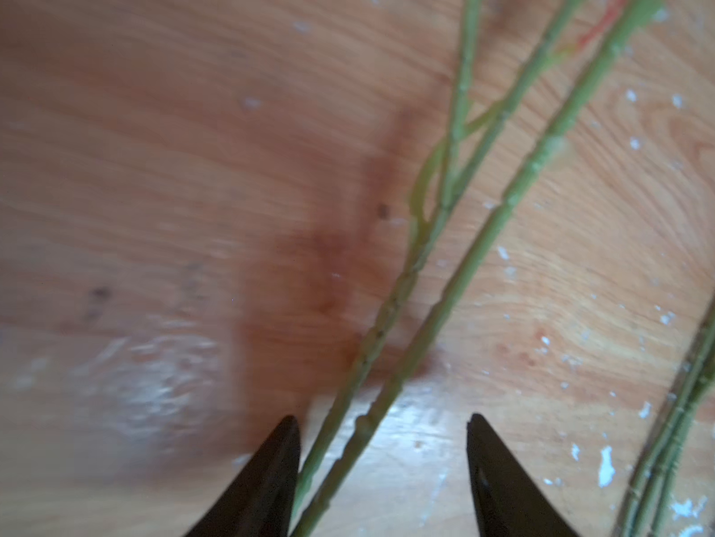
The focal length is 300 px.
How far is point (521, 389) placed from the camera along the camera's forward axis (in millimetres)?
121

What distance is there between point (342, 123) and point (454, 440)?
4.55 inches

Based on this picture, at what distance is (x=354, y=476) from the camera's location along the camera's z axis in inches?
4.33

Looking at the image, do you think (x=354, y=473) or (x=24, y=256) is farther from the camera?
(x=354, y=473)

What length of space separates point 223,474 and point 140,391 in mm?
35

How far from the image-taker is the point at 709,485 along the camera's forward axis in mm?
163

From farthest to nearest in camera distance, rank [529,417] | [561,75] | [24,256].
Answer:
[529,417]
[561,75]
[24,256]

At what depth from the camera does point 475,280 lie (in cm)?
10.8

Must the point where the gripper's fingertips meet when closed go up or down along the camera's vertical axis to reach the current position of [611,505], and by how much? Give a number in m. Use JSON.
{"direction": "down", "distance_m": 0.064}

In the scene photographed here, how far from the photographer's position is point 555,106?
10.4cm

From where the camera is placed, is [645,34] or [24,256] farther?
[645,34]

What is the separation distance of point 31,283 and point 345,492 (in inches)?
4.25

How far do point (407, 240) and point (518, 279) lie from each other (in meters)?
0.05

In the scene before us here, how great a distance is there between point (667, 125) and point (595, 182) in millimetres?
45

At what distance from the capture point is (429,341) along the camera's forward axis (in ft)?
0.35

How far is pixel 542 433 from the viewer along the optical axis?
0.13 metres

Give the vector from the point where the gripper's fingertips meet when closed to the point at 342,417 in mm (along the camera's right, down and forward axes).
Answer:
(-12, 0, 10)

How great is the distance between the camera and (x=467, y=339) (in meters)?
0.11

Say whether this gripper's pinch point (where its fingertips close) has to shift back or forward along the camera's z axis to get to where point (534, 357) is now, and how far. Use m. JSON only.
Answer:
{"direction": "forward", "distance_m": 0.024}

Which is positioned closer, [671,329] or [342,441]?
[342,441]

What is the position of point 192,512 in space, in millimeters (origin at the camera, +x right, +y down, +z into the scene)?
(-50, 70, 99)

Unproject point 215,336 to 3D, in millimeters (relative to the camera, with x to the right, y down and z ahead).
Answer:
(-41, 18, 92)

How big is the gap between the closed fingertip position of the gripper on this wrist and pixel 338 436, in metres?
0.02

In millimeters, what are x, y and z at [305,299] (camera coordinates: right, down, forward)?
(-16, 9, 96)

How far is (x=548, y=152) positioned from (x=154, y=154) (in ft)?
0.42

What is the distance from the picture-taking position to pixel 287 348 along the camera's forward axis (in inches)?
3.84

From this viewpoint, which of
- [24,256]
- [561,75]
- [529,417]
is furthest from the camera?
[529,417]
